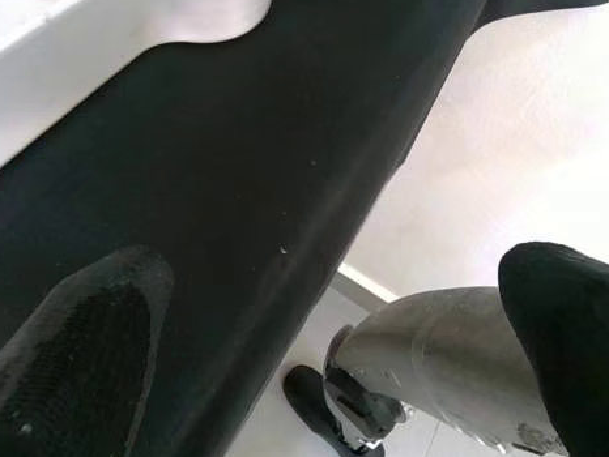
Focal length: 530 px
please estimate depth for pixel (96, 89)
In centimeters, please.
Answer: 17.7 cm
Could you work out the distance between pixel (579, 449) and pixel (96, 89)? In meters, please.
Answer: 0.168 m
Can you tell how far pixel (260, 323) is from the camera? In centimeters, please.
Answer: 15.9 cm
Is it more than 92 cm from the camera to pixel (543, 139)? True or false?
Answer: False
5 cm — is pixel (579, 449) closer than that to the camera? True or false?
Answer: False
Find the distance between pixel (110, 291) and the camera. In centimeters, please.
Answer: 7.9 cm
